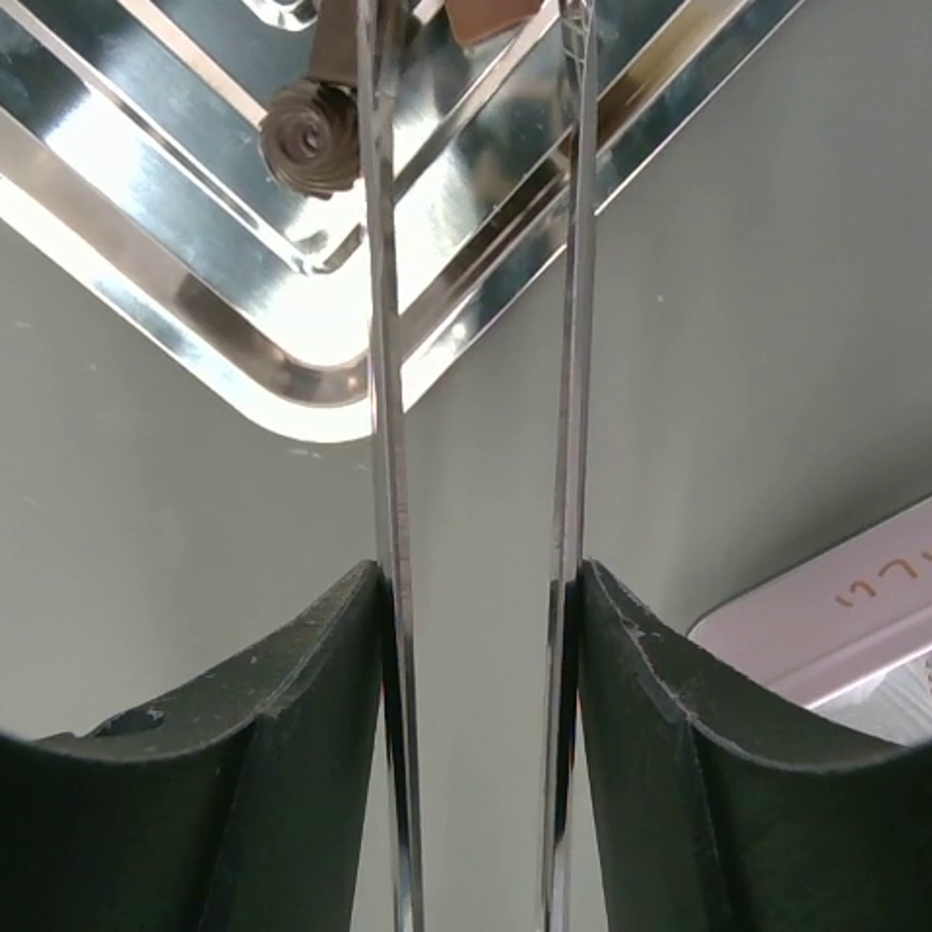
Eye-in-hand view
- how far is the tray seen at (99, 121) off the gripper centerline, left or right? Answer in a sentence.
- With respect to the gripper tips, the lateral displacement of the tray seen at (99, 121) is 102 mm left.
- How far sideways must you move the gripper to be aligned with the dark brown swirl seen at (311, 140)? Answer in a sentence.
- Measured sideways from the fingers, the position of the dark brown swirl seen at (311, 140) is 43 mm left.
- how far forward along the tool axis is the dark brown swirl seen at (311, 140) relative to the finger tips
Answer in a sentence.
- Depth-wise, along the approach, the dark brown swirl seen at (311, 140) lies in front of the fingers by 104 mm.
